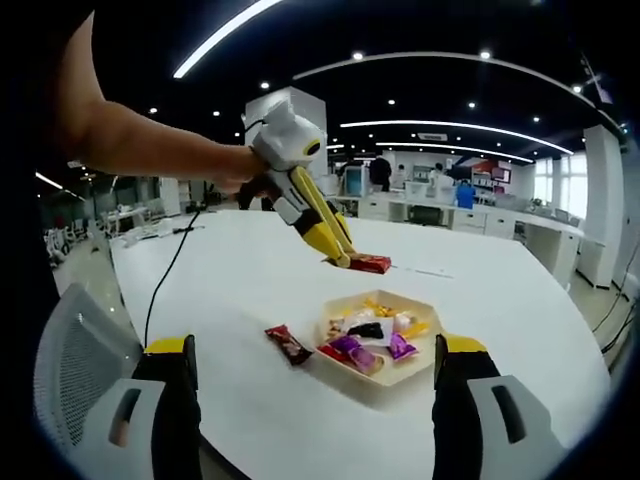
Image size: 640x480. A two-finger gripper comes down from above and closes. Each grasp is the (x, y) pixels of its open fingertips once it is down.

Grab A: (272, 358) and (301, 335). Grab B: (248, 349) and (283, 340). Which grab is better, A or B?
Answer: A

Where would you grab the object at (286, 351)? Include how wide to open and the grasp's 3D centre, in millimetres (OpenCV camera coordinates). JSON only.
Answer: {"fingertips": [[274, 352], [301, 340]], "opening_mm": 48, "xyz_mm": [-45, 156, 294]}

